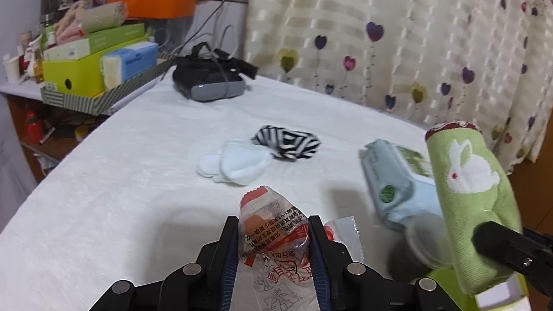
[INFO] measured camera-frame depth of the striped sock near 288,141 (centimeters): 33.4
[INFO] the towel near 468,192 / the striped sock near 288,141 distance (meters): 0.250
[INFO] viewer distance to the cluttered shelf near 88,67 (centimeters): 35.8
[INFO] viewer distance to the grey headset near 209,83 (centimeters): 41.7
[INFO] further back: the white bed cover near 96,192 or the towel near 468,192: white bed cover
